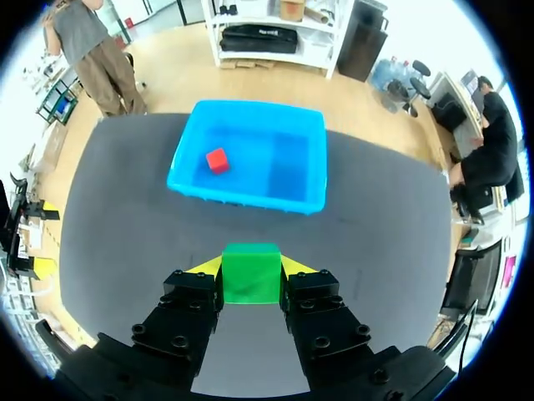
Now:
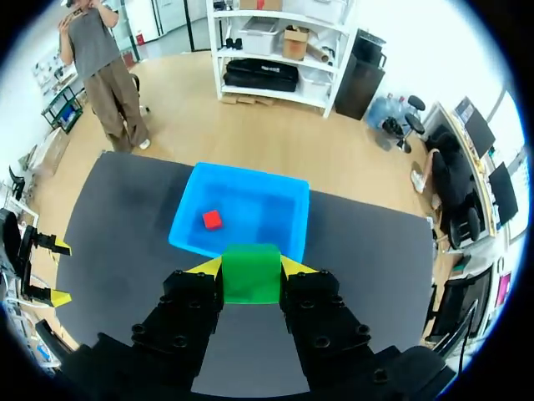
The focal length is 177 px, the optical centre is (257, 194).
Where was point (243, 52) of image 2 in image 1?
[238, 17]
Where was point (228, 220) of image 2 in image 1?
[235, 162]
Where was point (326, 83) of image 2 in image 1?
[327, 44]
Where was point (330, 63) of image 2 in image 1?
[330, 25]
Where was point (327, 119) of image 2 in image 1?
[330, 80]
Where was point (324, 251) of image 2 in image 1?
[345, 194]
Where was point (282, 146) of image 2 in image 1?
hidden
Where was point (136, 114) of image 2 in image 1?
[132, 89]
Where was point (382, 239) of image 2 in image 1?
[402, 186]
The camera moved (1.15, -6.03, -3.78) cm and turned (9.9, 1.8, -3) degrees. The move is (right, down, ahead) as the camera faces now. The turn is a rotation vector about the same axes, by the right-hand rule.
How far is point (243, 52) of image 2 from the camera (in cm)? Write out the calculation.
Same point in image 1: (238, 17)
Lens distortion: too large to triangulate
Estimated depth ≈ 111.0 cm
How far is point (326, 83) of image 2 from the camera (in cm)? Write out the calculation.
Same point in image 1: (327, 44)
Lens distortion: too large to triangulate
Estimated depth ≈ 126.0 cm
